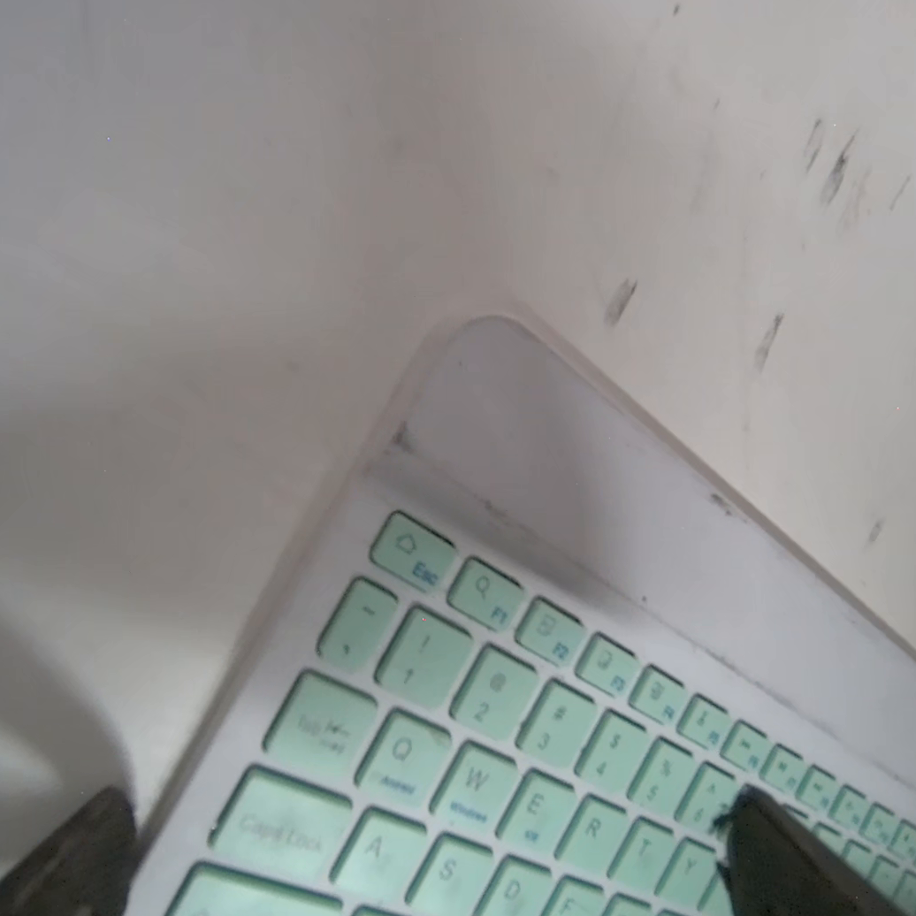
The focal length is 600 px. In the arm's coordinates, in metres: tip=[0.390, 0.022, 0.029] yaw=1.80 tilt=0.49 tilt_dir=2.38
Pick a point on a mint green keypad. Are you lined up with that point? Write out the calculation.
Mint green keypad: at (500, 684)
Going straight down, the gripper lands at: (394, 756)
Error right in the picture ≈ 0.022 m
Error up in the picture ≈ 0.009 m
Picture right, in the arm's axes = (cos(yaw), sin(yaw)) = (cos(1.80), sin(1.80)) = (-0.227, 0.974)
Picture up, in the arm's axes = (-sin(yaw), cos(yaw)) = (-0.974, -0.227)
Move = error right × picture right + error up × picture up = 0.022 × (-0.227, 0.974) + 0.009 × (-0.974, -0.227) = (-0.014, 0.019) m
Goal = tip + move = (0.390, 0.022) + (-0.014, 0.019) = (0.376, 0.041) m
Distance to move = √((-0.014)² + 0.019²) = 0.024 m
Lined up (within 0.02 m)? 0.024 ≥ 0.02, so no
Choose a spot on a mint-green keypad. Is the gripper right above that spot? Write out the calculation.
Mint-green keypad: at (412, 552)
Going straight down, the gripper lands at: (394, 756)
Error right in the picture ≈ 0.004 m
Error up in the picture ≈ 0.036 m
Picture right, in the arm's axes = (cos(yaw), sin(yaw)) = (cos(1.80), sin(1.80)) = (-0.227, 0.974)
Picture up, in the arm's axes = (-sin(yaw), cos(yaw)) = (-0.974, -0.227)
Move = error right × picture right + error up × picture up = 0.004 × (-0.227, 0.974) + 0.036 × (-0.974, -0.227) = (-0.036, -0.004) m
Goal = tip + move = (0.390, 0.022) + (-0.036, -0.004) = (0.354, 0.018) m
Distance to move = √((-0.036)² + (-0.004)²) = 0.036 m
Lined up (within 0.02 m)? 0.036 ≥ 0.02, so no
